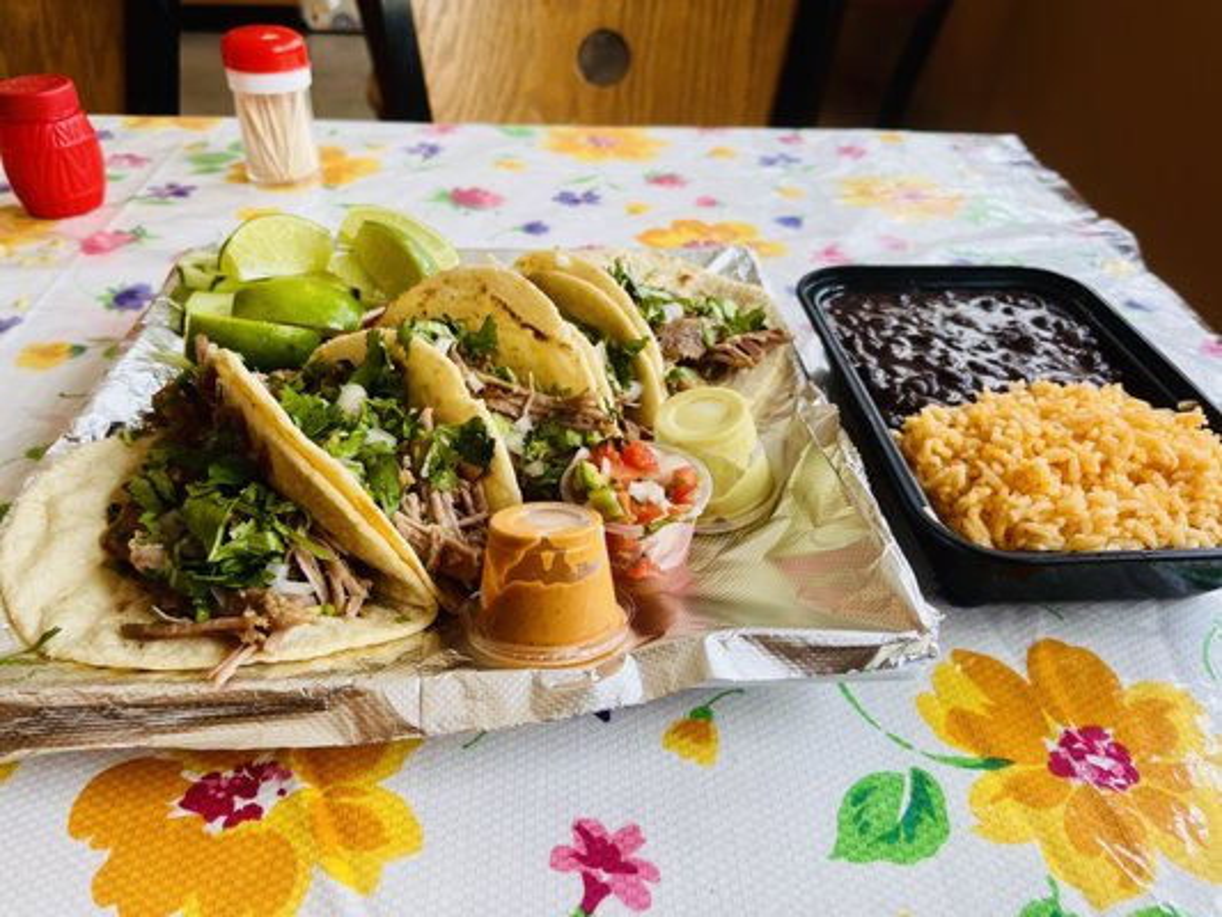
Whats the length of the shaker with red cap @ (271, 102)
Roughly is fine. 9 cm
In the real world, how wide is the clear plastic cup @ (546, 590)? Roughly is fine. 5 cm
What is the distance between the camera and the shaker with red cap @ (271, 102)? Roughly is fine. 76 cm
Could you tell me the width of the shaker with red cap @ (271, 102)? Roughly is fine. 4 cm
